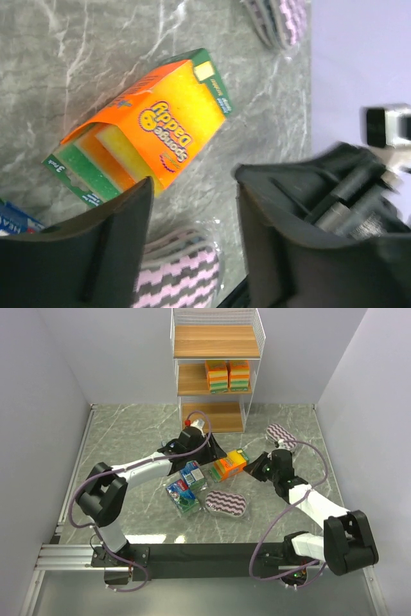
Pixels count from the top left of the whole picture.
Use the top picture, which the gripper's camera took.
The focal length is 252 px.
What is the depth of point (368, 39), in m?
0.493
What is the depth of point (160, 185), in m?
0.211
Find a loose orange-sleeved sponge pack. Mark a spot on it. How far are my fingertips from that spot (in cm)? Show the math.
Where the fingertips would meet: at (194, 185), depth: about 14.9 cm
Loose orange-sleeved sponge pack: at (145, 134), depth: about 19.4 cm
Ahead = object depth - fingertip depth = 19.4 - 14.9 = 4.5 cm
Right of the fingertips: about -4.0 cm
Down from the fingertips: about -3.4 cm
Distance = sqrt(ahead^2 + right^2 + down^2) = sqrt(4.5^2 + (-4.0)^2 + (-3.4)^2) = 6.9 cm
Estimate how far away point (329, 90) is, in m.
0.565
